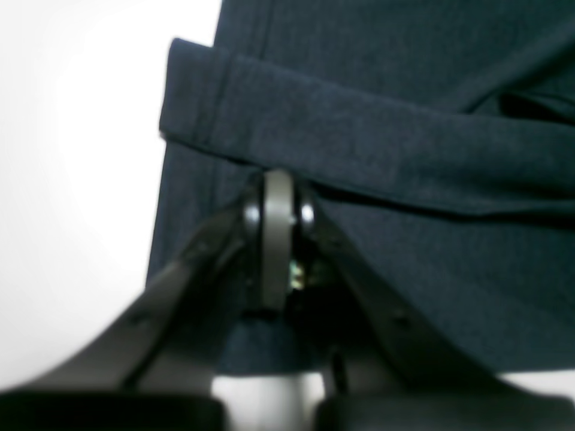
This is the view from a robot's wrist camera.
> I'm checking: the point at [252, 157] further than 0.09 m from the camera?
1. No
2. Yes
2.
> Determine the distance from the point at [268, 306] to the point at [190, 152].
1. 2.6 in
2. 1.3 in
1.
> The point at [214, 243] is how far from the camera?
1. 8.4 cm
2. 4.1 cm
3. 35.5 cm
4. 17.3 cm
1.
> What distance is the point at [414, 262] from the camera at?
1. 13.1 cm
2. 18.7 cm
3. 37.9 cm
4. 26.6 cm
1.
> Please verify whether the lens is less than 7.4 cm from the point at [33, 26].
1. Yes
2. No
2.
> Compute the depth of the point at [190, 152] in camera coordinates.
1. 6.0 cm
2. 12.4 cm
2.
